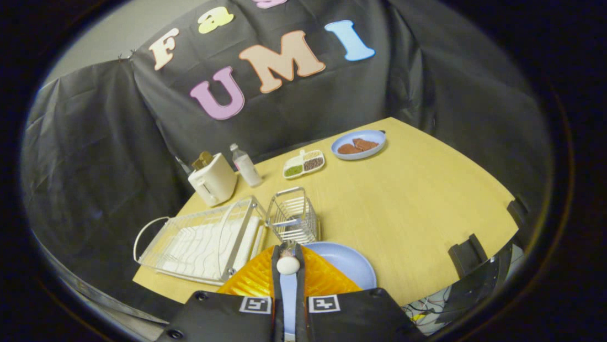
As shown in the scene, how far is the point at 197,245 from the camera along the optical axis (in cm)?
46.0

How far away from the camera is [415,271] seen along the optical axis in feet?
0.67

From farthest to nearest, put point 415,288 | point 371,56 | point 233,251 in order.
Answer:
point 371,56 > point 233,251 > point 415,288

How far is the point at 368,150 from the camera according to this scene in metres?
0.56

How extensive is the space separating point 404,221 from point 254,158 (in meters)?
0.88

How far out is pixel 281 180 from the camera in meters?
0.66

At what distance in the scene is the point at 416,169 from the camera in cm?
42.1

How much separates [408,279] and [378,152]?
0.47 meters

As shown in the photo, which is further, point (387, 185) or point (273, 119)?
point (273, 119)

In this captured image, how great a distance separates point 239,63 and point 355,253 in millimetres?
1028

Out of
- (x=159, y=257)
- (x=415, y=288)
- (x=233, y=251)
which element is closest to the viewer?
(x=415, y=288)

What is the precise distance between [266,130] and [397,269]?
90.0 cm

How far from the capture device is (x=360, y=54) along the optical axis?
27.26 inches

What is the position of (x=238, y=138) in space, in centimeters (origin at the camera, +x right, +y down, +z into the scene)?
(-36.4, -21.0, 95.7)

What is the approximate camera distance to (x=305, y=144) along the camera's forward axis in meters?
0.96

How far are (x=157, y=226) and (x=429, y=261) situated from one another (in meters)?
1.26

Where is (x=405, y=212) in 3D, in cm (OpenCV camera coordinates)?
(21.4, 9.6, 32.5)

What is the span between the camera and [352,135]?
2.282 feet

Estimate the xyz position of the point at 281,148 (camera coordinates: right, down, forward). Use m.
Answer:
(-0.121, -0.140, 0.981)

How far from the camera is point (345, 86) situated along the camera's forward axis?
0.79m

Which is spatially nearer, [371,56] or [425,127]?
[371,56]

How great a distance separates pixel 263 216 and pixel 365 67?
0.89 meters

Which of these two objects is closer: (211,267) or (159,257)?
(211,267)
